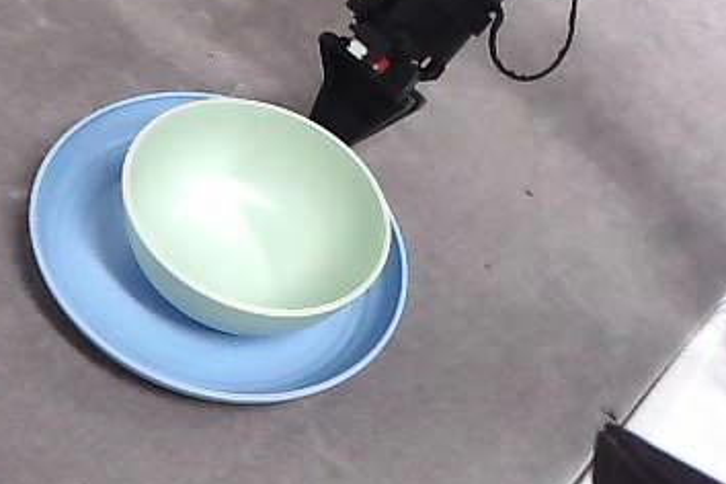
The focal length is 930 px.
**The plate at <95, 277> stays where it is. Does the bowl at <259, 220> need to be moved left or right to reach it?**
left

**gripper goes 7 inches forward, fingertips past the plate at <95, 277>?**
No

